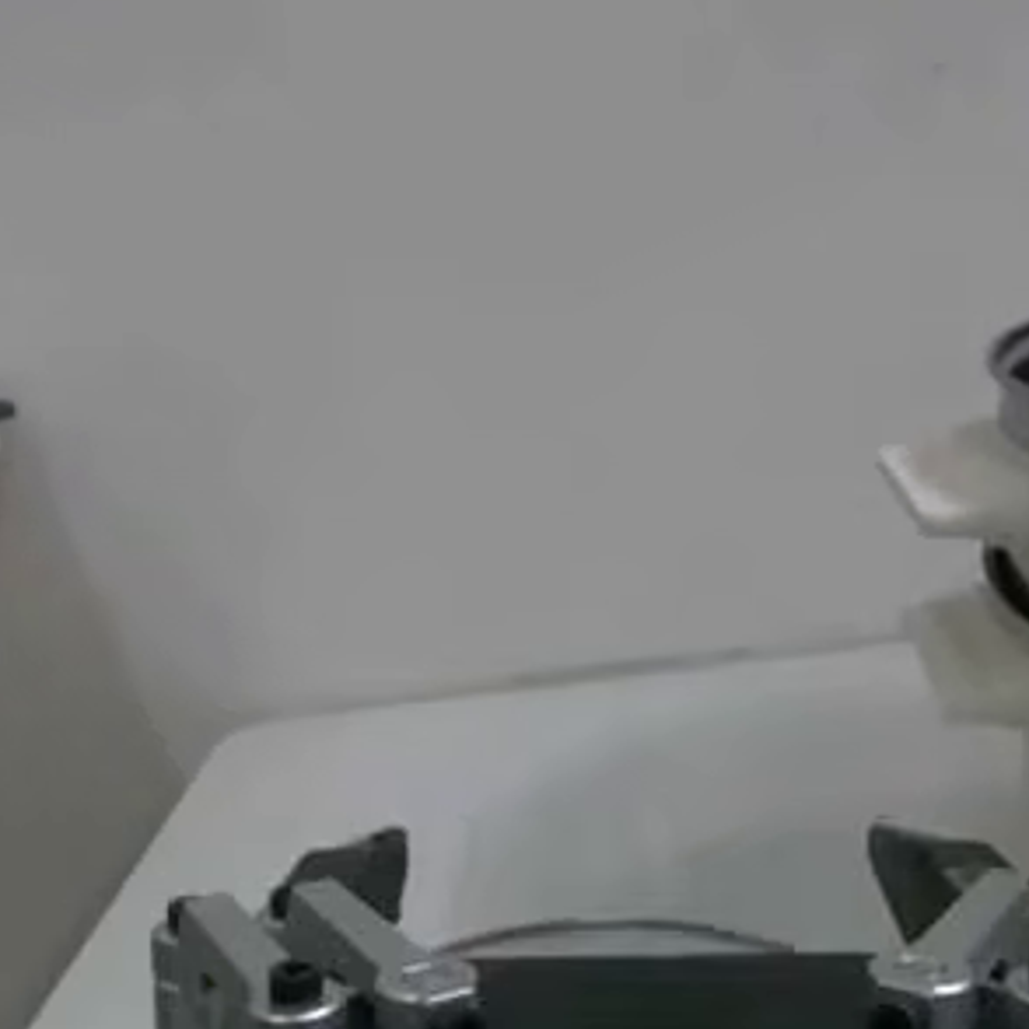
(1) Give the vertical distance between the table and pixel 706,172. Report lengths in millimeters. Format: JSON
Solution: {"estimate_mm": 280}
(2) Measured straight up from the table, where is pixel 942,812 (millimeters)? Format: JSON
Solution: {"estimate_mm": 0}
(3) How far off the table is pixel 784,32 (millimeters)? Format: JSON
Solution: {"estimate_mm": 343}
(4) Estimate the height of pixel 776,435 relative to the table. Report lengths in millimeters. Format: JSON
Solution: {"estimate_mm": 132}
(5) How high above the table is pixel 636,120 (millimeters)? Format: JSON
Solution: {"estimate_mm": 312}
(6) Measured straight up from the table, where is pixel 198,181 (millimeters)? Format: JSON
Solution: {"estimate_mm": 316}
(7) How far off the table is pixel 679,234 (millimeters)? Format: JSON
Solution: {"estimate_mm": 251}
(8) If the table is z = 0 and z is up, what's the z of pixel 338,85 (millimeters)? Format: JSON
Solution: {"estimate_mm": 352}
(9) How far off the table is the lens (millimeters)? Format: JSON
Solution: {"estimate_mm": 301}
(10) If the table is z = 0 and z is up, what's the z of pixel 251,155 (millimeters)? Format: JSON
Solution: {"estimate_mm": 325}
